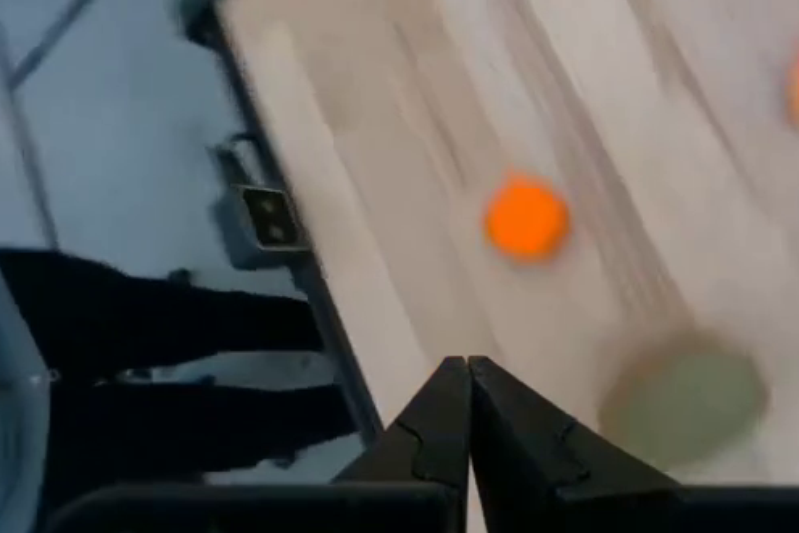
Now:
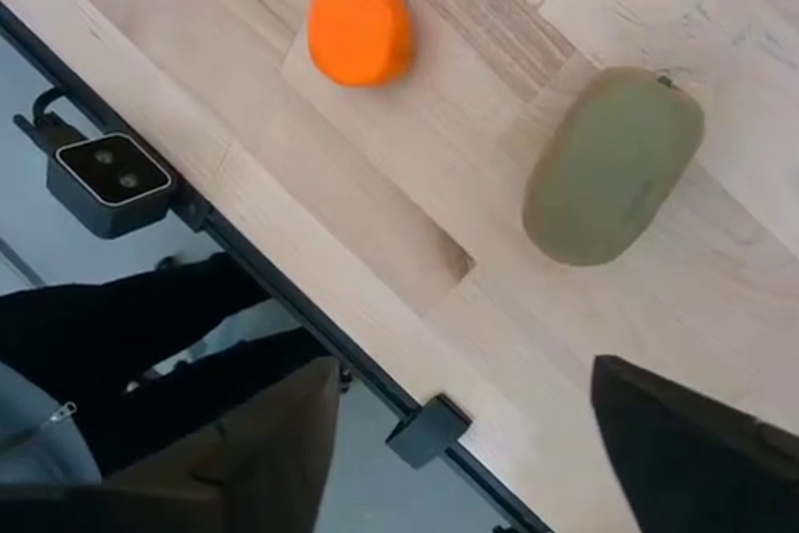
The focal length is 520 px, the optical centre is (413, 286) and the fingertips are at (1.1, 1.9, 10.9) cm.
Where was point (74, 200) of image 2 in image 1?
[232, 230]
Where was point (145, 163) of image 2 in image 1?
[288, 220]
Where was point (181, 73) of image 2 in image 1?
[357, 171]
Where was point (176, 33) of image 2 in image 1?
[371, 143]
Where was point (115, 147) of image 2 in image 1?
[276, 202]
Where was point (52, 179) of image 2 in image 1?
[225, 209]
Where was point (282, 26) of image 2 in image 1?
[458, 175]
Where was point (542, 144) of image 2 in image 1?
[622, 358]
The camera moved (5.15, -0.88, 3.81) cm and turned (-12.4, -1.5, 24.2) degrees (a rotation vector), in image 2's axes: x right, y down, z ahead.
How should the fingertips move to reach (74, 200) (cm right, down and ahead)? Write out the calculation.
Same point in image 1: (232, 230)
Lens distortion: small
Without the rotation = (232, 230) rotated by (12.4, 1.5, -24.2) degrees = (211, 196)
Disparity in x = 211 - 74 = 137 px
Pixels from centre = 211 - 413 = -202 px
Depth = (focal length * move right - pixels from centre * move ahead) / disparity = (520 * 5.15 - (-202) * 3.81) / 137 = (2678 - (-769.62)) / 137 = 3447.62 / 137 = 25.2 cm
Right of the camera: about -16.6 cm
Down from the camera: about -4.2 cm
Offset = (right, down, depth) - fingertips = (-16.6, -4.2, 25.2) - (1.1, 1.9, 10.9) = (-17.7, -6.1, 14.3) cm
Between the fingers? no
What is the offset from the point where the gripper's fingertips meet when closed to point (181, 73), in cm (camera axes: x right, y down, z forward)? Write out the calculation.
Same point in image 1: (357, 171)
Lens distortion: small
Without the rotation = (357, 171) rotated by (12.4, 1.5, -24.2) degrees = (298, 83)
Disparity in x = 298 - 181 = 117 px
Pixels from centre = 298 - 413 = -115 px
Depth = (focal length * move right - pixels from centre * move ahead) / disparity = (520 * 5.15 - (-115) * 3.81) / 117 = (2678 - (-438.15)) / 117 = 3116.15 / 117 = 26.6 cm
Right of the camera: about -12.1 cm
Down from the camera: about -11.1 cm
Offset = (right, down, depth) - fingertips = (-12.1, -11.1, 26.6) - (1.1, 1.9, 10.9) = (-13.2, -13.0, 15.7) cm
Between the fingers? no
